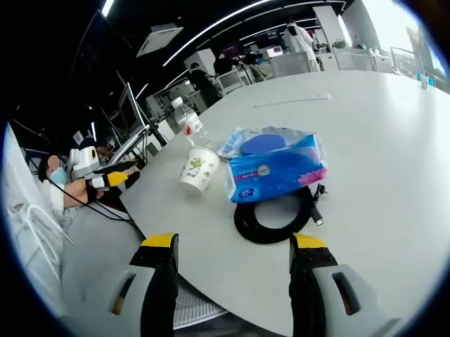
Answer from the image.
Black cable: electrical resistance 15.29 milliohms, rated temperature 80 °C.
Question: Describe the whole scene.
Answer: A wide-angle view shows a white tabletop in an open room with a dark ceiling and long strip lights. A few items, including a blue pack, a paper cup, a bottle and a coiled black cable, sit on the table, with two gripper fingers at the bottom of the picture. People and desks are visible in the background.

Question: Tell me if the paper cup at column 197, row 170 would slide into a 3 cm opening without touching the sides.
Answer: no

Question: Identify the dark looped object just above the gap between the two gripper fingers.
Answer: It is a coiled black cable.

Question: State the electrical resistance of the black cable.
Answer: The electrical resistance of the black cable is 15.29 milliohms.

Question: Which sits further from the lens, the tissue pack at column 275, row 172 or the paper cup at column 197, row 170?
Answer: paper cup

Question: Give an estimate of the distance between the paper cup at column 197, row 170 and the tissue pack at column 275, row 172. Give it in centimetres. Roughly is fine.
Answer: 14

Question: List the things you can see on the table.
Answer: On the table there are a clear bottle, a white paper cup with a green print, a blue soft pack, a round blue object, a coiled black cable and a thin pale strip farther back.

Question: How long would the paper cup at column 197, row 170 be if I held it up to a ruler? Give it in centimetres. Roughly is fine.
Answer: 9

